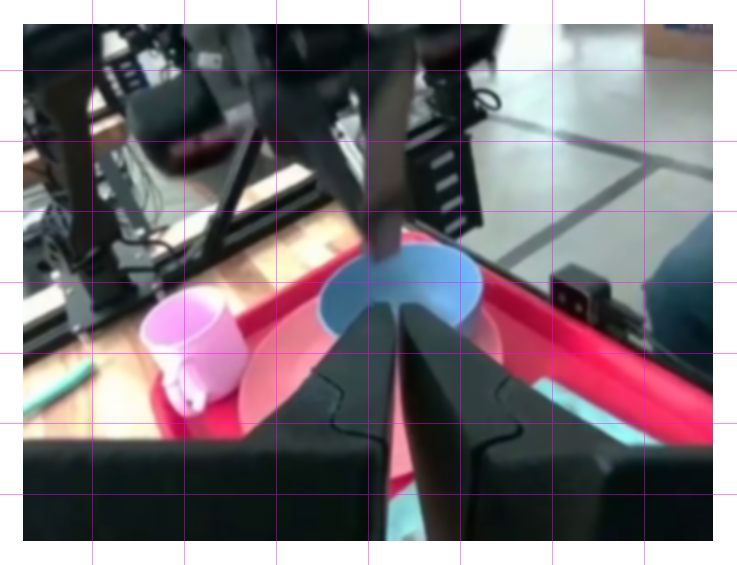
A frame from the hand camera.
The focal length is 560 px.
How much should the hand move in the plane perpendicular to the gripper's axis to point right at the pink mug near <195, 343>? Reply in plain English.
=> Lining the jaws up with the pink mug near <195, 343> requires a translation of 15.3 centimeters left and 21.2 centimeters down.
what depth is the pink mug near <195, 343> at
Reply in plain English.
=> The range from the camera to the pink mug near <195, 343> is 51.1 centimeters.
